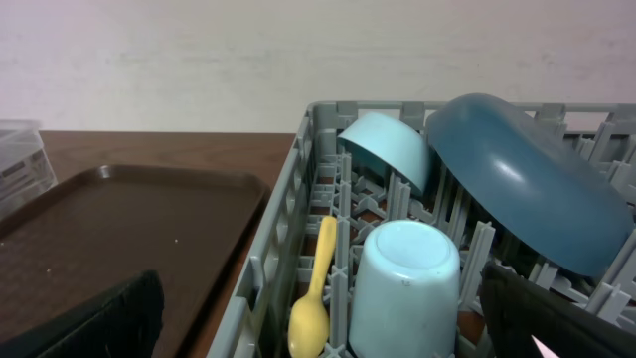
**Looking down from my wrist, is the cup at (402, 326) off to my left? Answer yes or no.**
No.

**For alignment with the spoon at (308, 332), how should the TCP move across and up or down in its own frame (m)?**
Left: 0.01m, down: 0.13m.

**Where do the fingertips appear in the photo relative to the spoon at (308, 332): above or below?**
Above.

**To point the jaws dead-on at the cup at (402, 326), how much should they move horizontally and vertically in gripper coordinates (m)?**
Right: 0.05m, down: 0.09m.

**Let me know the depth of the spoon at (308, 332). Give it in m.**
~0.24m.

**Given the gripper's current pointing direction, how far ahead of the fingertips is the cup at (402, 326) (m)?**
~0.06m.

